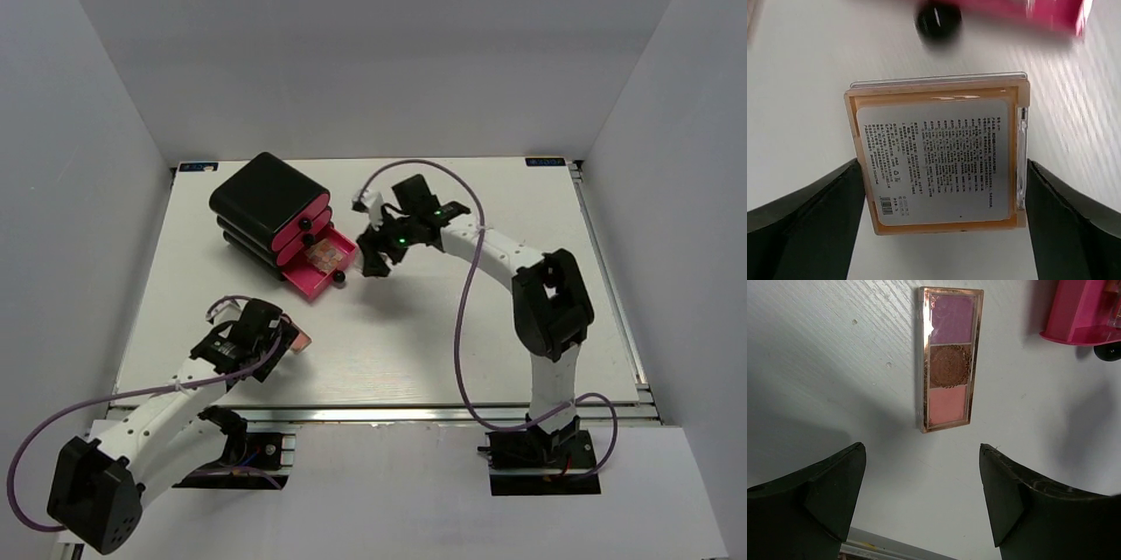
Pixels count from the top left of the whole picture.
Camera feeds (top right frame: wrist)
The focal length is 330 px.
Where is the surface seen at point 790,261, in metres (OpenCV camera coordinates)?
(-0.035, 0.030, 0.085)

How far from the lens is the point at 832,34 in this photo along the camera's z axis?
256mm

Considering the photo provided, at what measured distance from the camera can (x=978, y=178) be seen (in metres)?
0.146

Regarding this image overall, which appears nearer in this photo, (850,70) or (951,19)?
(951,19)

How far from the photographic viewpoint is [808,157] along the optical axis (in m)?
0.273

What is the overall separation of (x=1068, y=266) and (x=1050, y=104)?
152 mm

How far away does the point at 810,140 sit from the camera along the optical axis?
27.1cm

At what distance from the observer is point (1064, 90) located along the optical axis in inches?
8.60

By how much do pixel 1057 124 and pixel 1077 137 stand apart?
0.017 m

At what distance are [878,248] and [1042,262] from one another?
17.6cm

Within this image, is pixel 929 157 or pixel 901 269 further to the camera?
pixel 901 269

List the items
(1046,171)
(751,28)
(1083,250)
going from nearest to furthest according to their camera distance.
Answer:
(1083,250) < (1046,171) < (751,28)

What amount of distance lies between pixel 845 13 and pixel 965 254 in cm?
20.2

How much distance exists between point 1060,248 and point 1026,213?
53 mm

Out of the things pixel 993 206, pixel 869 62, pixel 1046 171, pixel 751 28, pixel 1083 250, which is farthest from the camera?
pixel 751 28

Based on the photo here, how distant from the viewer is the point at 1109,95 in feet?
0.694

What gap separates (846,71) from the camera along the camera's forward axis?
256 mm

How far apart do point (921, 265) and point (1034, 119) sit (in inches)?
5.51

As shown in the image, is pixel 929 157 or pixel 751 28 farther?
pixel 751 28

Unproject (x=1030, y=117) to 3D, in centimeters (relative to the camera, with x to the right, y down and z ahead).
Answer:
(6.7, -1.6, 22.6)

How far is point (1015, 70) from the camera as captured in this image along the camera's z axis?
8.86 inches

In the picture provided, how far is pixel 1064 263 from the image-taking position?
92 mm

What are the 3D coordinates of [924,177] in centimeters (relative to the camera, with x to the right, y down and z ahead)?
(-0.4, 1.6, 14.6)
